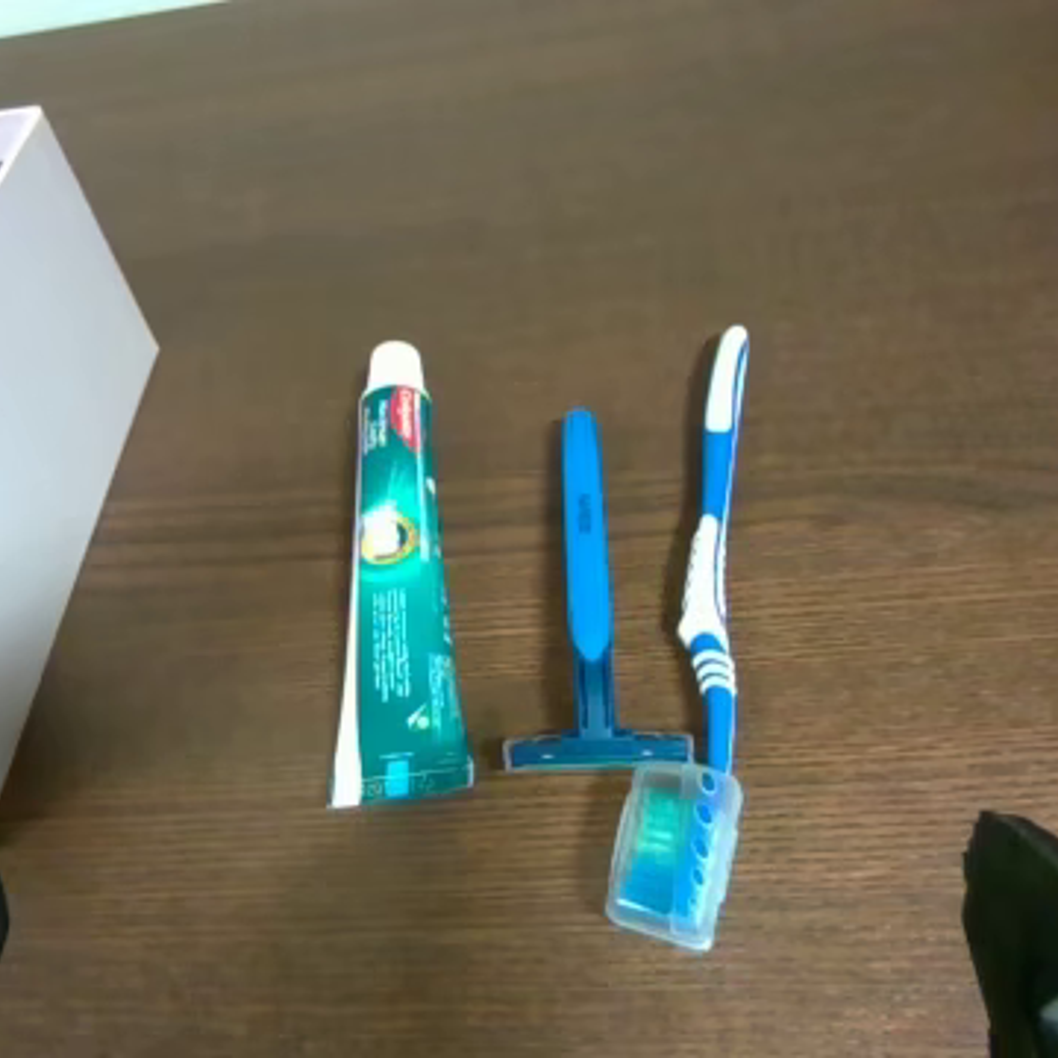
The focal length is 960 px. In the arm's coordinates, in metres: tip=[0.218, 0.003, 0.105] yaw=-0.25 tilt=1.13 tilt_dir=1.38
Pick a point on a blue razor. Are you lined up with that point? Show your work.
Blue razor: at (595, 747)
Where the gripper would land if lowered straight down: below the picture
Error right in the picture ≈ 0.016 m
Error up in the picture ≈ 0.069 m
Picture right, in the arm's axes = (cos(yaw), sin(yaw)) = (cos(-0.25), sin(-0.25)) = (0.969, -0.247)
Picture up, in the arm's axes = (-sin(yaw), cos(yaw)) = (0.247, 0.969)
Move = error right × picture right + error up × picture up = 0.016 × (0.969, -0.247) + 0.069 × (0.247, 0.969) = (0.033, 0.063) m
Target = tip + move = (0.218, 0.003) + (0.033, 0.063) = (0.251, 0.066) m
Distance to move = √(0.033² + 0.063²) = 0.071 m
Lined up (within 0.02 m)? 0.071 ≥ 0.02, so no
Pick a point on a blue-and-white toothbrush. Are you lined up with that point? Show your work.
Blue-and-white toothbrush: at (706, 601)
Where the gripper would land if lowered straight down: below the picture
Error right in the picture ≈ 0.047 m
Error up in the picture ≈ 0.105 m
Picture right, in the arm's axes = (cos(yaw), sin(yaw)) = (cos(-0.25), sin(-0.25)) = (0.969, -0.247)
Picture up, in the arm's axes = (-sin(yaw), cos(yaw)) = (0.247, 0.969)
Move = error right × picture right + error up × picture up = 0.047 × (0.969, -0.247) + 0.105 × (0.247, 0.969) = (0.071, 0.090) m
Target = tip + move = (0.218, 0.003) + (0.071, 0.090) = (0.289, 0.093) m
Distance to move = √(0.071² + 0.090²) = 0.115 m
Lined up (within 0.02 m)? 0.115 ≥ 0.02, so no
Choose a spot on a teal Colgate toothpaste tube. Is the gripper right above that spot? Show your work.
Teal Colgate toothpaste tube: at (404, 759)
Where the gripper would land if lowered straight down: below the picture
Error right in the picture ≈ -0.028 m
Error up in the picture ≈ 0.067 m
Picture right, in the arm's axes = (cos(yaw), sin(yaw)) = (cos(-0.25), sin(-0.25)) = (0.969, -0.247)
Picture up, in the arm's axes = (-sin(yaw), cos(yaw)) = (0.247, 0.969)
Move = error right × picture right + error up × picture up = -0.028 × (0.969, -0.247) + 0.067 × (0.247, 0.969) = (-0.011, 0.072) m
Target = tip + move = (0.218, 0.003) + (-0.011, 0.072) = (0.207, 0.075) m
Distance to move = √((-0.011)² + 0.072²) = 0.073 m
Lined up (within 0.02 m)? 0.073 ≥ 0.02, so no
